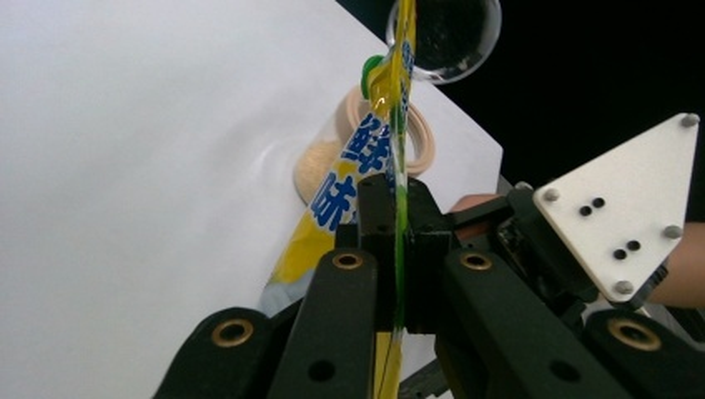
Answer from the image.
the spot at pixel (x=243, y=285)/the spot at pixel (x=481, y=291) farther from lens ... the spot at pixel (x=243, y=285)
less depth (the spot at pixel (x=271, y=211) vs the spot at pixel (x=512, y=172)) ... the spot at pixel (x=271, y=211)
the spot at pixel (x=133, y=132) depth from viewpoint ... 26 cm
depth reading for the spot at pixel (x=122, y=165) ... 24 cm
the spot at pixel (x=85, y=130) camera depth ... 24 cm
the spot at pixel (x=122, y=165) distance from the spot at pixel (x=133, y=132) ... 3 cm
